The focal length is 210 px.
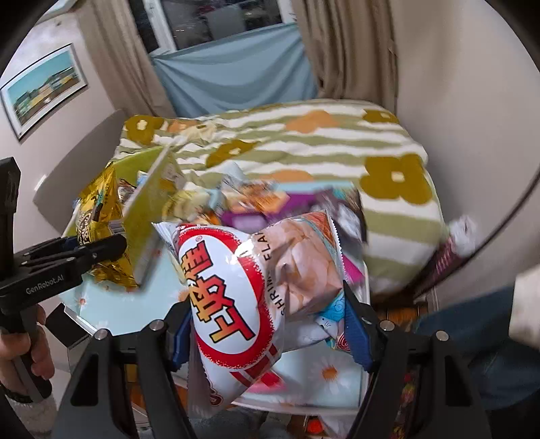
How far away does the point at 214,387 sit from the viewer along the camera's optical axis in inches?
2.89

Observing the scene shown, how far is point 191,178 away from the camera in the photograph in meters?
0.811

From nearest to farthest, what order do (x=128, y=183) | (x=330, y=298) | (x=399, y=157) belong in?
(x=330, y=298)
(x=128, y=183)
(x=399, y=157)

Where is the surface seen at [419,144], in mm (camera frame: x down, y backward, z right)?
(-352, -637, 612)

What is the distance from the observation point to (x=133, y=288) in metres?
0.344

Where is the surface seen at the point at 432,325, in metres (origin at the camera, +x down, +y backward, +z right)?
(0.227, -0.341, 0.387)

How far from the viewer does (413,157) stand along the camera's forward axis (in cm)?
59.8

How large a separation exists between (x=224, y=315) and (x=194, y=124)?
55.53 inches

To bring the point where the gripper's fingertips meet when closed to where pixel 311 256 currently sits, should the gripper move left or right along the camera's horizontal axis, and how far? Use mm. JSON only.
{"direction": "right", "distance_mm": 18}

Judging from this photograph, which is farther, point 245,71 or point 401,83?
point 245,71

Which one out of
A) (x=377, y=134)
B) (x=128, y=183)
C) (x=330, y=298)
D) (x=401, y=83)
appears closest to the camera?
(x=330, y=298)

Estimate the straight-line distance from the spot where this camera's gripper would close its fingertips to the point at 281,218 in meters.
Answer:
0.135

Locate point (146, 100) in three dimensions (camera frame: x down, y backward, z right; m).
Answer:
(-1.036, -1.190, -0.991)

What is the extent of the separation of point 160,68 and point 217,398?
6.381 feet

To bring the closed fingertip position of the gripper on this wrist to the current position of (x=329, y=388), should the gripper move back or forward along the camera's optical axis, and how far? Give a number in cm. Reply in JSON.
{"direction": "forward", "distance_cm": 6.2}

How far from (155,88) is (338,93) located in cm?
136.5

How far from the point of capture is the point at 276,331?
82 mm

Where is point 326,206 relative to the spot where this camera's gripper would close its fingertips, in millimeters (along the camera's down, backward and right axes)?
(-69, -144, 74)

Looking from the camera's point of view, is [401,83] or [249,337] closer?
[249,337]

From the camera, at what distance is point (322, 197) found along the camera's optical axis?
11.26 inches

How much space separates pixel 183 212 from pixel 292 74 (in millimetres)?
1433

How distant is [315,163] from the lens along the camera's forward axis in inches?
29.18

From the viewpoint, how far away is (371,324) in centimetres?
7.7

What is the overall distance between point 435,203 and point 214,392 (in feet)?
2.362

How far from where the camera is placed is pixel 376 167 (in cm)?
65.4

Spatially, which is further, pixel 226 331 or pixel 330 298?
pixel 330 298

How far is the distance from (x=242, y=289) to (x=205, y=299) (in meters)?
0.017
